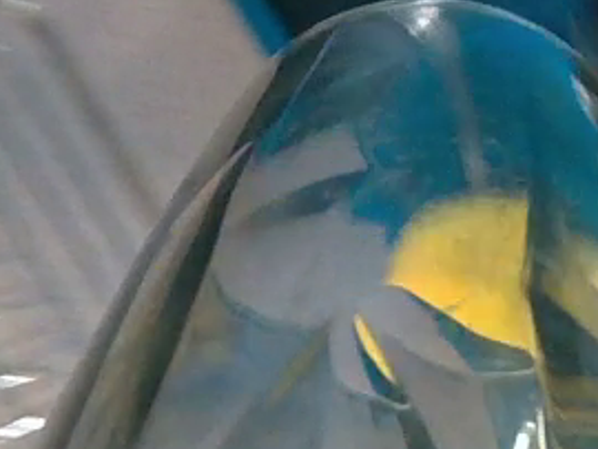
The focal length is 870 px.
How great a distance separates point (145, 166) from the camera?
0.658 meters

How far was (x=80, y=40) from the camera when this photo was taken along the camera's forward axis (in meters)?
0.691

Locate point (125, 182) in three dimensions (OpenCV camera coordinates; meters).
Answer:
(-0.125, -0.029, 0.636)

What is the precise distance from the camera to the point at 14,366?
490 mm

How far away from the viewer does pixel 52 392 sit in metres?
0.497

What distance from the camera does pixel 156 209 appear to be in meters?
0.642

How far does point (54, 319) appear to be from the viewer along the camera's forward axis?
52.6 cm

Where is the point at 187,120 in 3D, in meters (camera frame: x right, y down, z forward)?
(-0.091, -0.084, 0.725)

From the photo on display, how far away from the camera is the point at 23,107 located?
60.9cm

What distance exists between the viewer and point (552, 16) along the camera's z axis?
0.762 m

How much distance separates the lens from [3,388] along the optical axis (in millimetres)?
478
